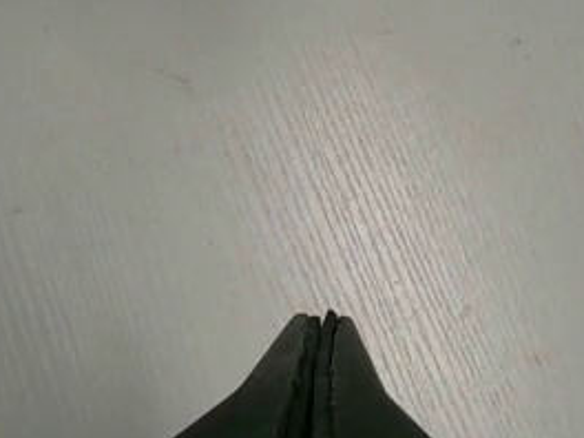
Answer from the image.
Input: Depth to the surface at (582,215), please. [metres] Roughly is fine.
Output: 0.34m
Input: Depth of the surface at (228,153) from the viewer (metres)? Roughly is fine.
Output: 0.34m
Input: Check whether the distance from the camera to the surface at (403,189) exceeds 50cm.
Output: no
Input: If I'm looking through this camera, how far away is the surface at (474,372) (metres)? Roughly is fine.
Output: 0.33m
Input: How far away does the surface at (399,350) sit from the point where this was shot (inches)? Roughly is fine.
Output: 13in
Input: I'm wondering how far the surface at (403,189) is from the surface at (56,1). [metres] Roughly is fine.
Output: 0.15m
